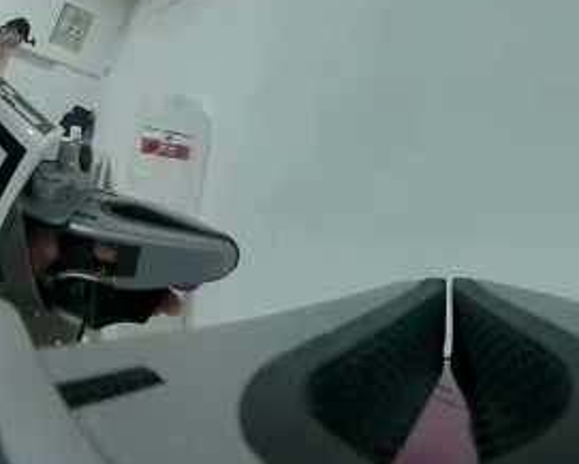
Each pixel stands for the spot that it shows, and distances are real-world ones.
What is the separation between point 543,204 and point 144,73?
311.1cm

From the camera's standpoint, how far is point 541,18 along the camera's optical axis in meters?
0.409

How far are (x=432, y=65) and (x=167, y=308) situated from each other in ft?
2.276

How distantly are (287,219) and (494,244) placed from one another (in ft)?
1.985

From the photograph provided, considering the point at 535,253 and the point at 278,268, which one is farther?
the point at 278,268

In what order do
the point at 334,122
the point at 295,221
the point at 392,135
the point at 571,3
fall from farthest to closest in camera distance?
the point at 295,221 > the point at 334,122 > the point at 392,135 > the point at 571,3

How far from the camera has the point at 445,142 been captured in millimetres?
604

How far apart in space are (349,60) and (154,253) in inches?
32.78

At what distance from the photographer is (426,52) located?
63.7 centimetres

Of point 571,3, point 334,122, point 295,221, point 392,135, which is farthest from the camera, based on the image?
point 295,221

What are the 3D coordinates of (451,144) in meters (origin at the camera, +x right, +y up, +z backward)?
(0.323, 0.169, -0.593)

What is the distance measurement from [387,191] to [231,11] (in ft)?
4.643

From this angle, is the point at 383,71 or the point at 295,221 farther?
the point at 295,221

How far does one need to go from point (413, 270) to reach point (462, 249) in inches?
4.79

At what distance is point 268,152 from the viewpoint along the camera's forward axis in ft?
3.624

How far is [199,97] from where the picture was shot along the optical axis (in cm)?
163.2

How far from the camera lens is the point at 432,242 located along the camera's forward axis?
0.633 metres

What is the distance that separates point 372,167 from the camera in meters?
0.758

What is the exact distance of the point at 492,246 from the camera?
533mm

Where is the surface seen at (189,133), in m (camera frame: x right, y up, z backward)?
(-0.436, 0.382, -1.415)

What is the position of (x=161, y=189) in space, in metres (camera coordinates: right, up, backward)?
(-0.523, 0.149, -1.417)

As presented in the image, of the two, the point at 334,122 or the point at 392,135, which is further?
the point at 334,122

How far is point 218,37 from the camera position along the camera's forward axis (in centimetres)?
158.5
